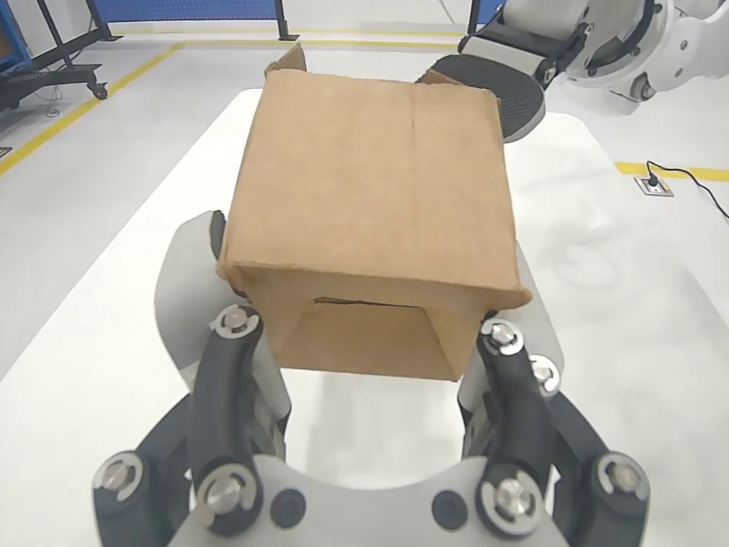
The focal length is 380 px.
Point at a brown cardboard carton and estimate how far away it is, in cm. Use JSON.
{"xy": [368, 238], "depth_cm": 9.9}
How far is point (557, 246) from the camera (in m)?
0.398
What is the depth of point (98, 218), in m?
1.374
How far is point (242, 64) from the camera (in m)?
2.529
